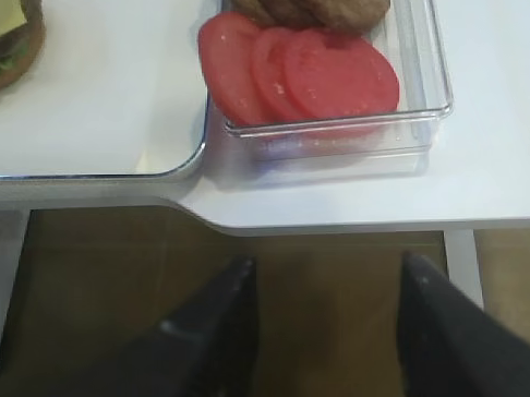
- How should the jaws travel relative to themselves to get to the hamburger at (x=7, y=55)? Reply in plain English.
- Head 0.214 meters left, 0.024 meters up and 0.270 meters forward.
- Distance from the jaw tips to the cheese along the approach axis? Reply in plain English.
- 0.270 meters more.
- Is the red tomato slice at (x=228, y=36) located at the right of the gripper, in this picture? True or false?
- False
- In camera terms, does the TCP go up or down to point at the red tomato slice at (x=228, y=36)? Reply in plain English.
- That's a move up.
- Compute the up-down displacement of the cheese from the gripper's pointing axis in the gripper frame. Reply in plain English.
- Just 0.051 meters up.
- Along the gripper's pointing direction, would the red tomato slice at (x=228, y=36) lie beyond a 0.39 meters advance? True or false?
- False
